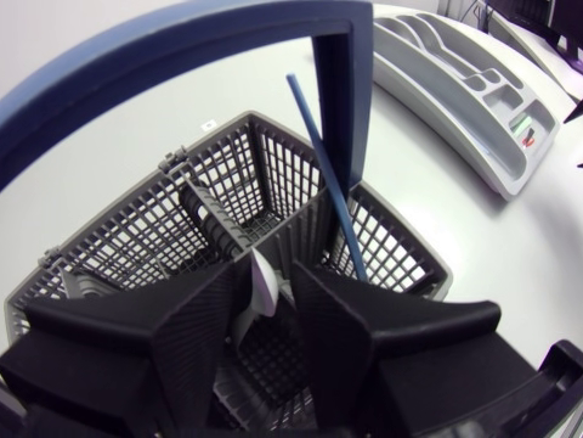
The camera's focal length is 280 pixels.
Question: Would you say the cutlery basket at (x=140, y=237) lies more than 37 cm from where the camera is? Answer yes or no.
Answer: No.

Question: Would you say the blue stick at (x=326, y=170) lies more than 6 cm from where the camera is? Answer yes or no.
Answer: Yes.

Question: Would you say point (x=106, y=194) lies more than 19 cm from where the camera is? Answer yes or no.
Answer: Yes.

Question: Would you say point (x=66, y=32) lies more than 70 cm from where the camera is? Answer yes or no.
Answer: No.

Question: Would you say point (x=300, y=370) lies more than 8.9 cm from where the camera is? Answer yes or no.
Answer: Yes.

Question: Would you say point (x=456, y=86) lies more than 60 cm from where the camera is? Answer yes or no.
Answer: No.

